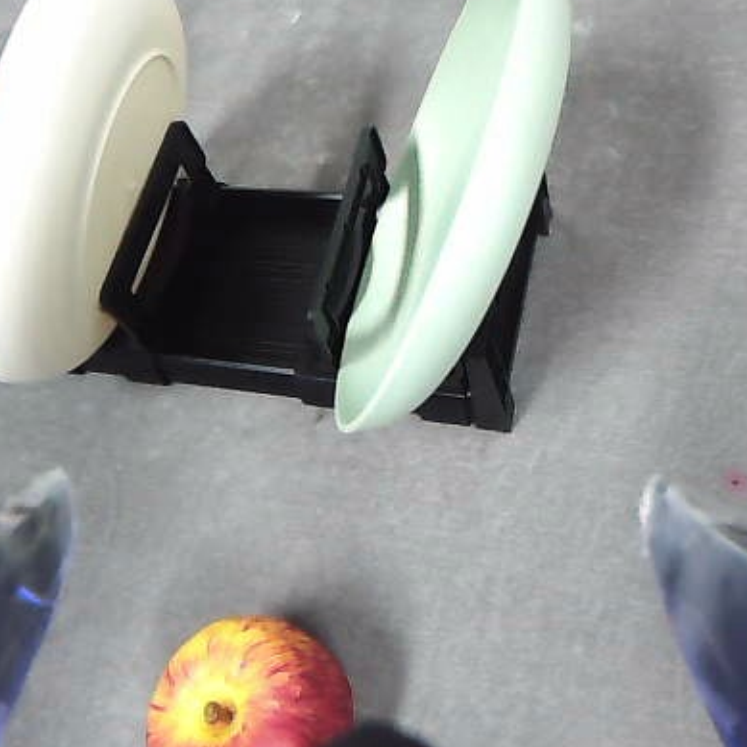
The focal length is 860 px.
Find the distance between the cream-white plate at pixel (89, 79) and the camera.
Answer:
roughly 0.311 meters
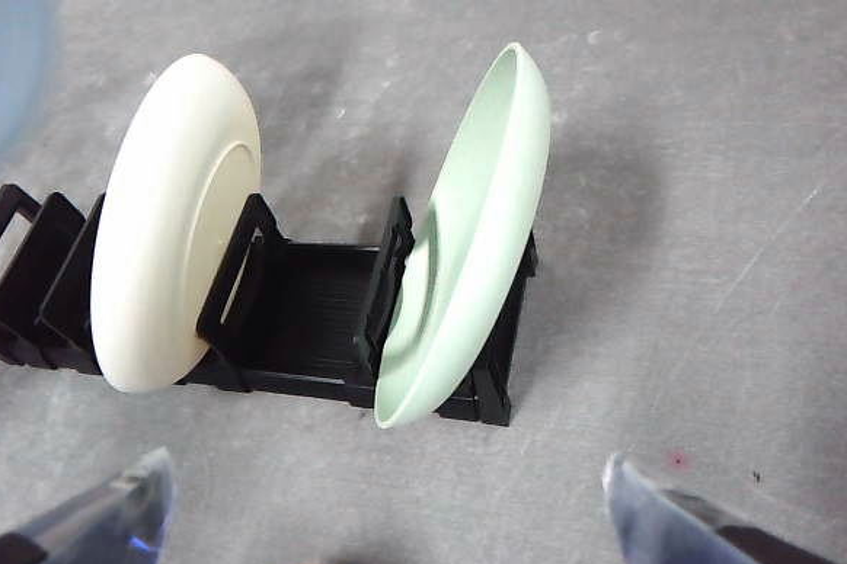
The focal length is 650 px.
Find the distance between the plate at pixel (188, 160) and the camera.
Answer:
roughly 0.314 meters
